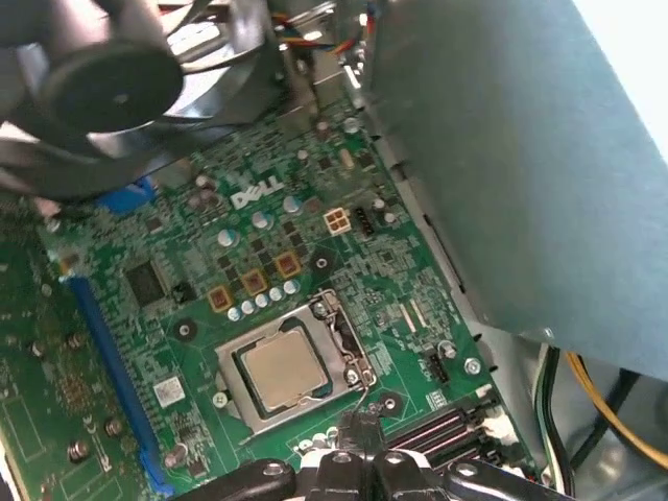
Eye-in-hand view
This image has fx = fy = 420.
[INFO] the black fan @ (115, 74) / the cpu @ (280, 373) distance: 6 inches
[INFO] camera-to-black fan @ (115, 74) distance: 4 inches
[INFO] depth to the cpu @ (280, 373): 8 inches
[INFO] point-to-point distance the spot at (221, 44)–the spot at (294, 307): 5 inches
